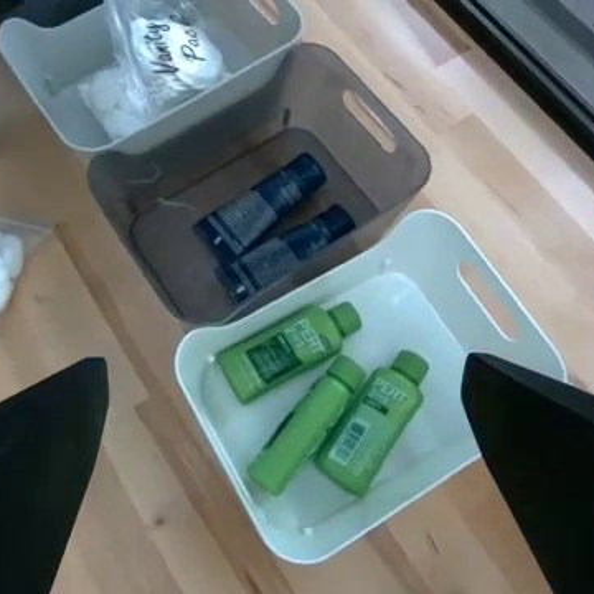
Hey, in this wrist-cam shot, is the white tray @ [423, 312] down or up from the bright green little bottle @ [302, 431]? Format: JSON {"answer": "up"}
In image coordinates, is the bright green little bottle located right or left of the white tray @ [423, 312]? Format: JSON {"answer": "left"}
If the fingers spread to 1 cm, is the bright green little bottle too wide for them? Format: JSON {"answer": true}
